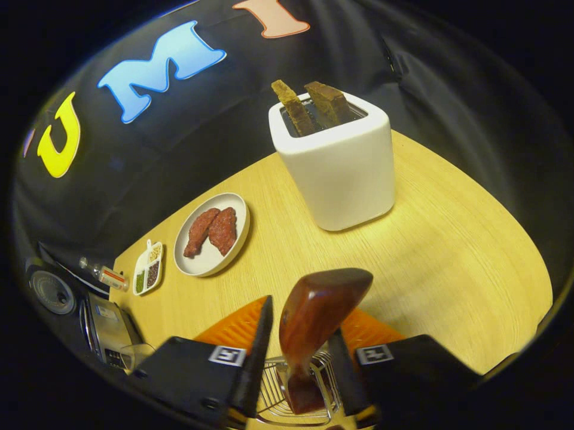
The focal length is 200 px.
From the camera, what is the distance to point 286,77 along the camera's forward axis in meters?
0.42

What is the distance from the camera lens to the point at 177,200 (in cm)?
56.8

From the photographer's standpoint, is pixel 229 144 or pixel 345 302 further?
pixel 229 144

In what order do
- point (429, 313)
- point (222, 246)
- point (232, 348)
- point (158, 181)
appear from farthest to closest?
point (158, 181) → point (222, 246) → point (429, 313) → point (232, 348)

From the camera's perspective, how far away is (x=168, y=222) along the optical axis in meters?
0.52

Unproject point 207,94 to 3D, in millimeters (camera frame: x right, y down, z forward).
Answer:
(-225, -378, 390)

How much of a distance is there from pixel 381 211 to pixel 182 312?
1.302ft

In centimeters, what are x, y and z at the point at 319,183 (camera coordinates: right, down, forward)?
(3.2, -3.6, 18.7)

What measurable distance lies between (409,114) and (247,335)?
739 mm

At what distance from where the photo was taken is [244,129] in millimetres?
501

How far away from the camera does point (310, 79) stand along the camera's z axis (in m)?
0.45

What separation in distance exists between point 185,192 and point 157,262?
0.28 metres

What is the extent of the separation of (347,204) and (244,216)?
0.679 feet

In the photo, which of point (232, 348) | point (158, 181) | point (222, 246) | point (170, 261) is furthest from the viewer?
point (158, 181)

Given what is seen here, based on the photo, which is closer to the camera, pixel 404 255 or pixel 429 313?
pixel 429 313

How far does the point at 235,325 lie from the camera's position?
9.1 cm

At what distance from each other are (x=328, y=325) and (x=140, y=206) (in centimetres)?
70.1

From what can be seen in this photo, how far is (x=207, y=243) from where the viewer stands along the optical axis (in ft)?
1.20

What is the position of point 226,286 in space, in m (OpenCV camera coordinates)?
(-0.101, 0.132, 0.281)

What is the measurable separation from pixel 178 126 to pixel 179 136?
0.116 ft

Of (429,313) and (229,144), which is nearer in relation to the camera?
(429,313)

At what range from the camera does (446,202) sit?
0.703 ft

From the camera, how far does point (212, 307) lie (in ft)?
0.87
